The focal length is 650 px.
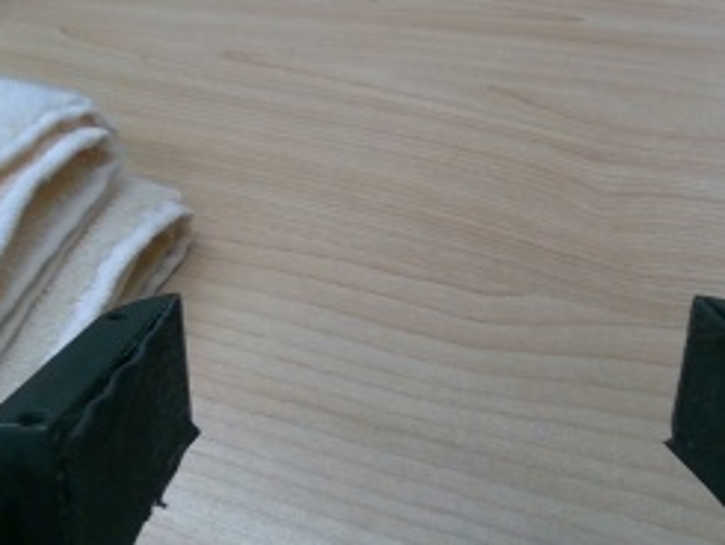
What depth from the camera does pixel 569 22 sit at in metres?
0.269

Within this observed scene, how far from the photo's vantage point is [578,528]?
0.136 metres

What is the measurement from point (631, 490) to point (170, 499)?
105mm

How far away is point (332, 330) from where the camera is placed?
0.583 feet

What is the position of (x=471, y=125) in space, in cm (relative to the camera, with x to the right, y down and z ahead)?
(3.9, -5.2, 23.0)

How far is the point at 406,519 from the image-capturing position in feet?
0.464

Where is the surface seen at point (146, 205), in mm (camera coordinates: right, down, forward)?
(-61, -19, 185)

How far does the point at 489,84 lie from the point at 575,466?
153 millimetres

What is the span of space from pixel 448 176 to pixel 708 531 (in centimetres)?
12.7

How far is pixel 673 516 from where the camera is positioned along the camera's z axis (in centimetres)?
13.6

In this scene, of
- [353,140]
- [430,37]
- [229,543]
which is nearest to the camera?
[229,543]

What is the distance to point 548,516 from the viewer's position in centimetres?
13.9

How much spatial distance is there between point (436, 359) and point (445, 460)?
0.028 meters

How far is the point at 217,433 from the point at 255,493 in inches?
0.76

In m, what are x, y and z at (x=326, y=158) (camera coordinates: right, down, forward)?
(-0.012, -0.040, 0.226)

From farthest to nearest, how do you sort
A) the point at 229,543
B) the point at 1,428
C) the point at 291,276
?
the point at 291,276
the point at 229,543
the point at 1,428

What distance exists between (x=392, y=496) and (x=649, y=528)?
2.20 inches

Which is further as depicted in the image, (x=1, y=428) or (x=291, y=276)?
(x=291, y=276)

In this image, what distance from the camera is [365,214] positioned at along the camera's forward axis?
0.206m

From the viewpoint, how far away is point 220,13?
0.992ft

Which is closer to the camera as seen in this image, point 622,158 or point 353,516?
point 353,516

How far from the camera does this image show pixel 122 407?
0.250ft
